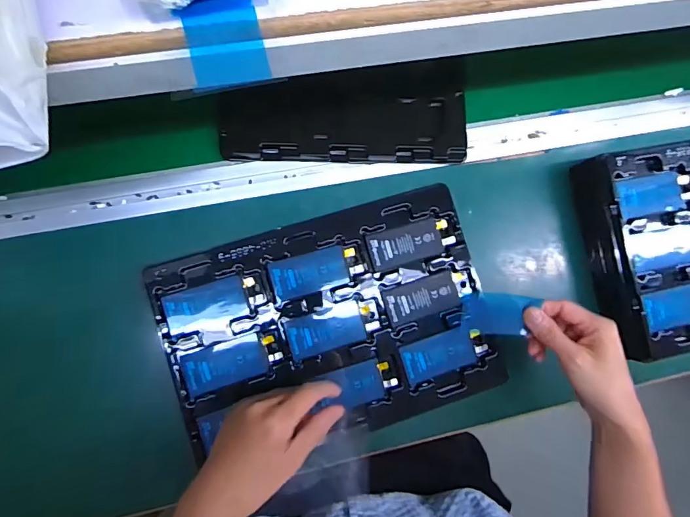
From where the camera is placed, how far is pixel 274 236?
0.437 meters

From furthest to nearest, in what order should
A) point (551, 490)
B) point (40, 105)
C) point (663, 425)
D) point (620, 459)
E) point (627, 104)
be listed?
point (663, 425) > point (551, 490) > point (627, 104) > point (620, 459) > point (40, 105)

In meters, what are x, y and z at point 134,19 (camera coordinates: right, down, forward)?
(-0.116, -0.132, 0.233)

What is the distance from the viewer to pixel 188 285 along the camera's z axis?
0.424m

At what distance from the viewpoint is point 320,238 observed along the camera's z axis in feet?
1.468

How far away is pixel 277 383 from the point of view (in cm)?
42.8

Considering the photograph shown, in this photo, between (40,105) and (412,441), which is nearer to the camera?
(40,105)

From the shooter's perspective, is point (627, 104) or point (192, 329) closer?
point (192, 329)

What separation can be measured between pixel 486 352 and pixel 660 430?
1.338 meters

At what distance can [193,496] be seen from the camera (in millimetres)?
329

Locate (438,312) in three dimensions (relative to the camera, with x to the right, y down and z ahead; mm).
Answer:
(102, 59, 457)

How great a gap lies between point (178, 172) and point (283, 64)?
0.230 metres

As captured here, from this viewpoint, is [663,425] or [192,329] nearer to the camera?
[192,329]

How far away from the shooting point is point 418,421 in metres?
0.471

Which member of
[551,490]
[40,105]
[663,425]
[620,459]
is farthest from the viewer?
[663,425]

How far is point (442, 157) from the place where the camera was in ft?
1.592

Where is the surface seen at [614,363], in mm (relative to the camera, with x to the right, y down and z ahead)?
(242, 94, 378)

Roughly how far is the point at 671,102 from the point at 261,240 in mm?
540

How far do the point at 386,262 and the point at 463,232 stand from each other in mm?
103

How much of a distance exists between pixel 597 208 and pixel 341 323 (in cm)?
32.2

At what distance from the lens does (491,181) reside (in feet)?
1.647

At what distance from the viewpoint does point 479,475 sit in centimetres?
56.8

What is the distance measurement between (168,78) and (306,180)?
226mm
